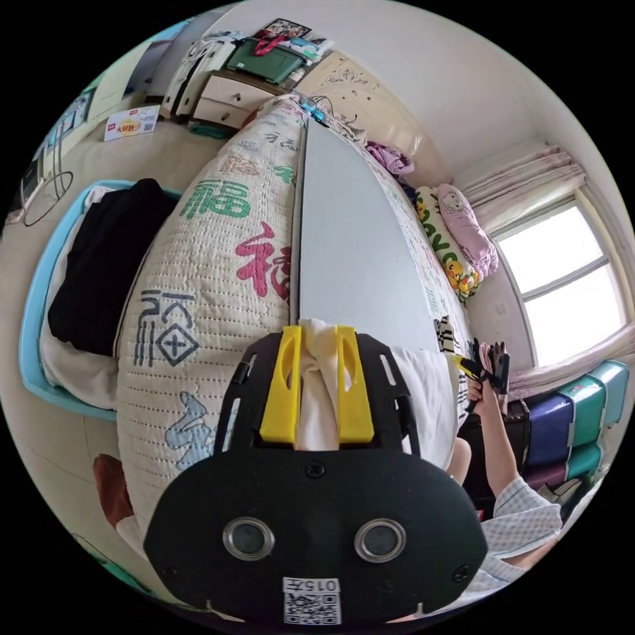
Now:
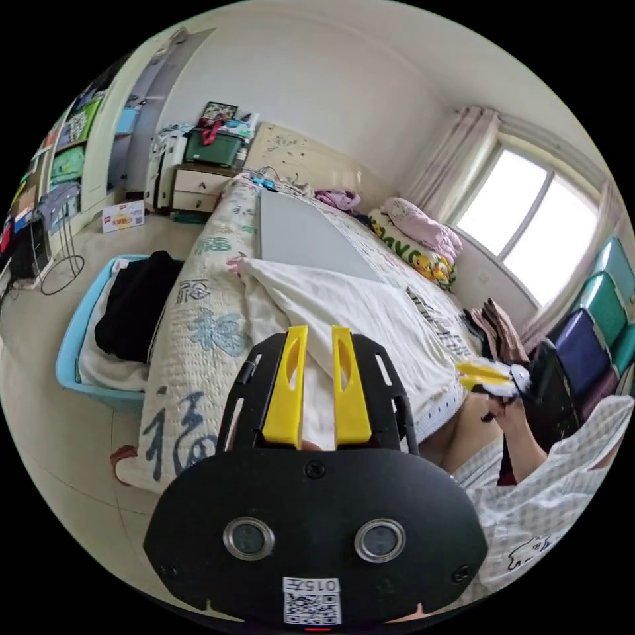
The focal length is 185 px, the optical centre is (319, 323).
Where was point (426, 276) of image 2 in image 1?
[451, 284]
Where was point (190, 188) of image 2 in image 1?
[220, 97]
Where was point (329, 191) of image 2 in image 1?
[383, 146]
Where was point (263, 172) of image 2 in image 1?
[317, 100]
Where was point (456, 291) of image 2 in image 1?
[469, 306]
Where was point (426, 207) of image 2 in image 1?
[478, 210]
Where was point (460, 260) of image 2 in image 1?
[488, 280]
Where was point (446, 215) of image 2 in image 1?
[494, 228]
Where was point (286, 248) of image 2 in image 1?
[335, 228]
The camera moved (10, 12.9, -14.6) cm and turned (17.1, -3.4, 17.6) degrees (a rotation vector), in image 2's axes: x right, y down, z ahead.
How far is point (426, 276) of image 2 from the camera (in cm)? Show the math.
In image 1: (451, 284)
Lens distortion: too large to triangulate
Depth by eye: about 128.8 cm
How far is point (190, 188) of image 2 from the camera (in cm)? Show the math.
In image 1: (220, 97)
Lens distortion: too large to triangulate
Depth by eye: about 99.8 cm
